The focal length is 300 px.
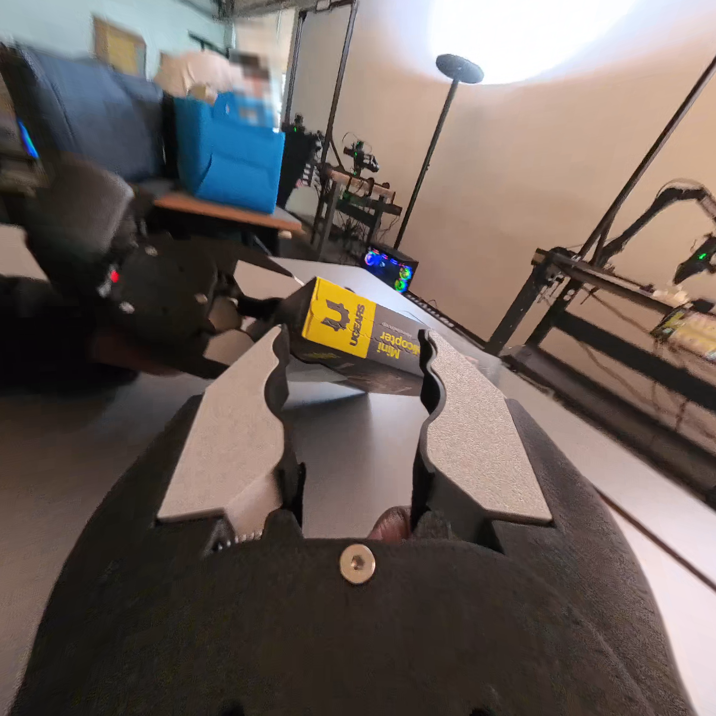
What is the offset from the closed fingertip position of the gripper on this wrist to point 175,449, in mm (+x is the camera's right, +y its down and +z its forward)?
(-43, 37, -79)

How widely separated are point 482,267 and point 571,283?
0.940 meters

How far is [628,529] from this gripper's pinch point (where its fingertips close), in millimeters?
405

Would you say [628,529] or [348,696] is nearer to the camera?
[348,696]

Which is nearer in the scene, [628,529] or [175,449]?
[175,449]

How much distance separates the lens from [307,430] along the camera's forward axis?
31.0 centimetres

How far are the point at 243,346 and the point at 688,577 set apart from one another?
0.481 metres

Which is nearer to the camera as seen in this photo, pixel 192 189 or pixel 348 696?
pixel 348 696

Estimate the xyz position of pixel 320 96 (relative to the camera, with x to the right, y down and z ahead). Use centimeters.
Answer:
(-48.5, -338.2, 388.9)

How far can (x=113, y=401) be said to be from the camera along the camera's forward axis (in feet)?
0.886

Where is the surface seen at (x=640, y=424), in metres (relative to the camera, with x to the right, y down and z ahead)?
(1.479, 0.350, 1.571)

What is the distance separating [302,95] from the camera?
163.21 inches

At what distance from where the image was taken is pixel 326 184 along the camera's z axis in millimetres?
2747

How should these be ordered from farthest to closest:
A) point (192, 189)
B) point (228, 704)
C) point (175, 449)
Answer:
point (192, 189), point (175, 449), point (228, 704)

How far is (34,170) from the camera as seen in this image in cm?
89.4

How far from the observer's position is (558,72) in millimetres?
2133

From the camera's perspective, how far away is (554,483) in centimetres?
6.9

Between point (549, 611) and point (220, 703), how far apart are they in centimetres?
4.7

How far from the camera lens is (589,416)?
61.81 inches

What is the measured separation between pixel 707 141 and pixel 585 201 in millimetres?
569

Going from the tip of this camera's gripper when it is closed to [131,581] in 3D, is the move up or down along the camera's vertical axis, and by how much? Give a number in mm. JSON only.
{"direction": "down", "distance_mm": 53}

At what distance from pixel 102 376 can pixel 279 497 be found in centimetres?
30.4

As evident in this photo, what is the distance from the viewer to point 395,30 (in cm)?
310.6

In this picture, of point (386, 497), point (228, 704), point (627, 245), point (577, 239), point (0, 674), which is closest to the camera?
point (228, 704)

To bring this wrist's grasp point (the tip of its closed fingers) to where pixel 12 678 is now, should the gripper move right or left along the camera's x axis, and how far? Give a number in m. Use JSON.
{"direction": "left", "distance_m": 0.155}

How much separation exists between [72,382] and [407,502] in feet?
1.056

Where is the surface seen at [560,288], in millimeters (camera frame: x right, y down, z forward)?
(1418, -489, 2102)
